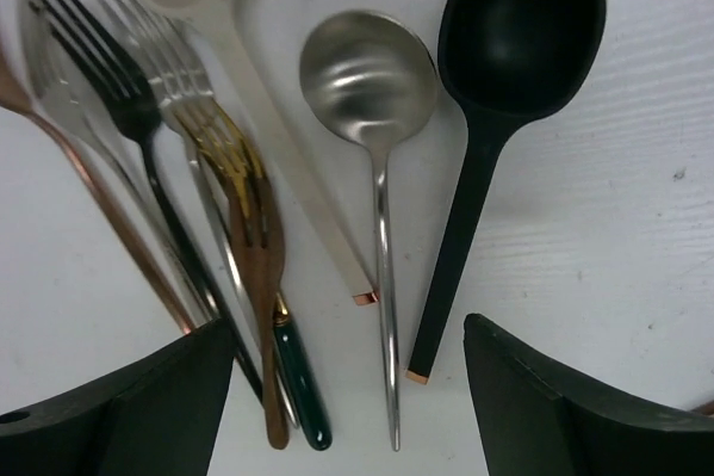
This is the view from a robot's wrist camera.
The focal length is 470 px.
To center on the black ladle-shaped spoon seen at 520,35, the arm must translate right.
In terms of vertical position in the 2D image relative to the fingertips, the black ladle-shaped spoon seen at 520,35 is further up.
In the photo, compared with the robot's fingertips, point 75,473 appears lower.
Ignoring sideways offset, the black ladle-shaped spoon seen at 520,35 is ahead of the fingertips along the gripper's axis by 6 cm.
